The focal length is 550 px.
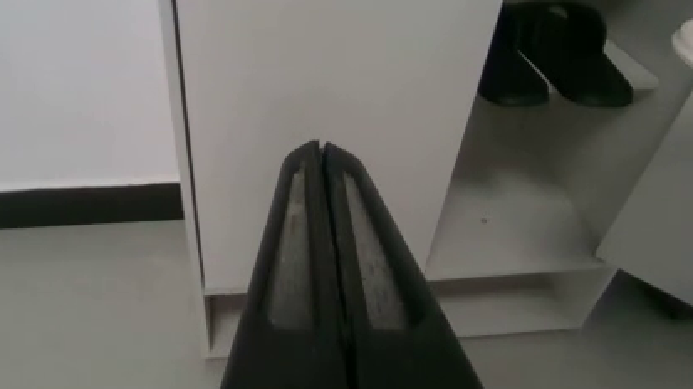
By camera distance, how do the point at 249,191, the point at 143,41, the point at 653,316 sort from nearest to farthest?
the point at 249,191 → the point at 143,41 → the point at 653,316

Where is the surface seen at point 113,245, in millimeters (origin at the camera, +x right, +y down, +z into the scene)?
(-335, 73, 750)

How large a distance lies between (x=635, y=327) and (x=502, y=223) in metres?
0.25

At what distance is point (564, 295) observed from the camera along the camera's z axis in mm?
770

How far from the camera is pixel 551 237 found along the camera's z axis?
27.31 inches

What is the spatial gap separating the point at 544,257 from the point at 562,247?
0.03 m

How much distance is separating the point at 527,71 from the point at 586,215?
0.802ft

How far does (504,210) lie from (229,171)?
0.40m

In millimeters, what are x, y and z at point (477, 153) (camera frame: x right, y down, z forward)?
(176, -57, 782)

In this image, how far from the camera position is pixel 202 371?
64.0cm

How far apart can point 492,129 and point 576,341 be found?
303mm

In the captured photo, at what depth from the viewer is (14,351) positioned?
62.5 cm

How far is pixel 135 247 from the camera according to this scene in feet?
2.46

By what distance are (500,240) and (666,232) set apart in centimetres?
16.4

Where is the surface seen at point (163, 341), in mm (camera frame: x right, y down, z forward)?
(-228, 182, 660)

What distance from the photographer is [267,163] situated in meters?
0.44

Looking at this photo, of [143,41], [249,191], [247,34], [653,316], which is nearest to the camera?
[247,34]

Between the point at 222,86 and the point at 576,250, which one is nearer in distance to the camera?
the point at 222,86

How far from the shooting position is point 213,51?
367 millimetres

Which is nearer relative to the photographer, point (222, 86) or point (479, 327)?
point (222, 86)

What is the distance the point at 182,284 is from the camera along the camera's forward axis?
719 millimetres

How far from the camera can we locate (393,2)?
14.92 inches

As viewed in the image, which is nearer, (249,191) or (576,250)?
(249,191)
